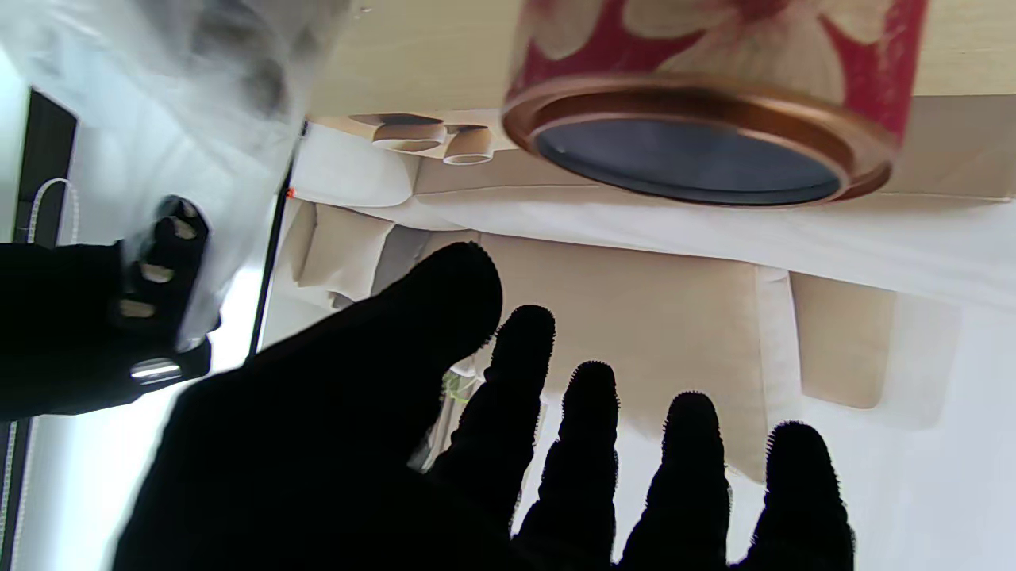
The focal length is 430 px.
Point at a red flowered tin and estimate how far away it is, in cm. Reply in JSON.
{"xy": [710, 101], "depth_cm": 7.8}
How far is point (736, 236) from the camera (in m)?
0.465
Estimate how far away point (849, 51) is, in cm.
7.3
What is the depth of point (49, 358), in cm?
18.9
